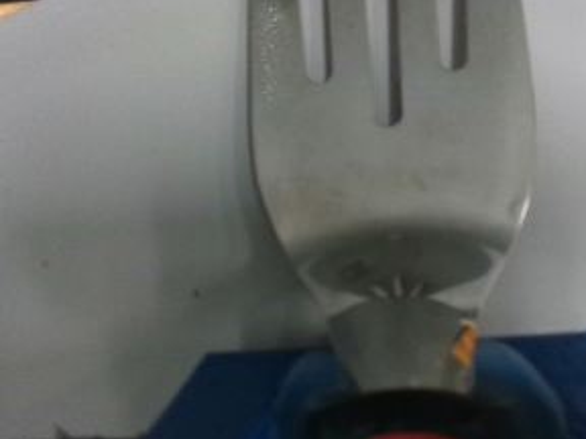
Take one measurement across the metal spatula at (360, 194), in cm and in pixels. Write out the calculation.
Actual size ≈ 3.9 cm
Opposite edges: (263, 194), (528, 194)
Size in the image = 528 − 263 = 265 px
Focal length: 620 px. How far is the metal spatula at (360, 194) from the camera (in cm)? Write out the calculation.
Depth = focal length × actual size ÷ size in the image = 620 × 3.9 ÷ 265 = 9.1 cm
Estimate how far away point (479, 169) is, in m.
0.091
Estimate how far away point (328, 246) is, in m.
0.089
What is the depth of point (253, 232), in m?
0.096
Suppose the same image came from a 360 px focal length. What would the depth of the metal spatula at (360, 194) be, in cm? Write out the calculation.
Depth = focal length × actual size ÷ size in the image = 360 × 3.9 ÷ 265 = 5.3 cm
